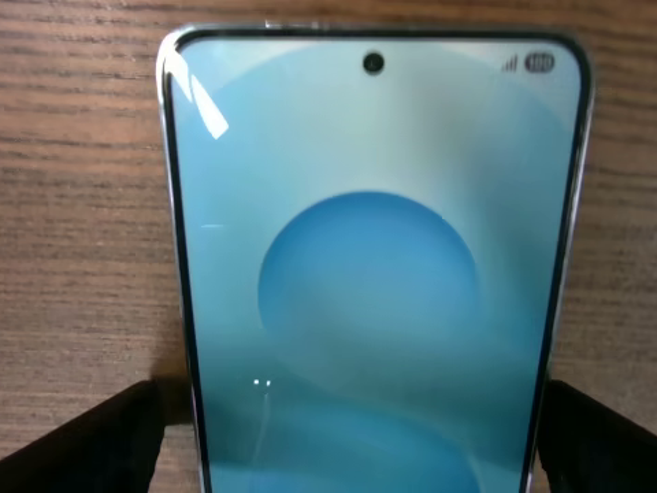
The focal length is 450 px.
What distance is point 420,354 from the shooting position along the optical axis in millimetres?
84

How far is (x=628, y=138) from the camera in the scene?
0.261 ft

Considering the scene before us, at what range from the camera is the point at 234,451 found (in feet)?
0.31

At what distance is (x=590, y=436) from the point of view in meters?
0.07

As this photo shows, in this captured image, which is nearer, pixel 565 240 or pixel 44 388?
pixel 565 240

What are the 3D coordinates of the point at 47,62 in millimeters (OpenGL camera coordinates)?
(-51, 34, -83)

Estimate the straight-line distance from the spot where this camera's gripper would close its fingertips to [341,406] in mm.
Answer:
8

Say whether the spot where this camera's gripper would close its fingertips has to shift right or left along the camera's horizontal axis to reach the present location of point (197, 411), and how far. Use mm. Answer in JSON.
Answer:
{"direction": "left", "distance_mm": 32}

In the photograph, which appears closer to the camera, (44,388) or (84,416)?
(84,416)

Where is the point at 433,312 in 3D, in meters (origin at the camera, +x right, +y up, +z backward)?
(0.020, -0.012, -0.082)

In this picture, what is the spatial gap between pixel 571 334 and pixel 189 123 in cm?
8.6

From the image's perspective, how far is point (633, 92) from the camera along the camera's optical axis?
7.7 centimetres

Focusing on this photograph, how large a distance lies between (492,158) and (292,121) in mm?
34

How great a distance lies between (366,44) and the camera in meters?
0.07

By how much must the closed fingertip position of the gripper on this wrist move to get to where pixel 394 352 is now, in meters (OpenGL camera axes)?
(0.008, 0.014, 0.011)

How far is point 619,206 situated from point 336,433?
72 millimetres

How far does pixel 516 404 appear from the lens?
0.09m

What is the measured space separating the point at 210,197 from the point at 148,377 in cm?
4.7

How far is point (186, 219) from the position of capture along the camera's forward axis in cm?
8.1

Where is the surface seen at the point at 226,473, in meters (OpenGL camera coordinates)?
(-0.022, -0.048, -0.095)

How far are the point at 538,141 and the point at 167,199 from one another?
7.0 cm

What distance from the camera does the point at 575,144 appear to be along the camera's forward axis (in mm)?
74

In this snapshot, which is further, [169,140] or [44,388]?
[44,388]

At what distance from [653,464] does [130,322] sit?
0.10m
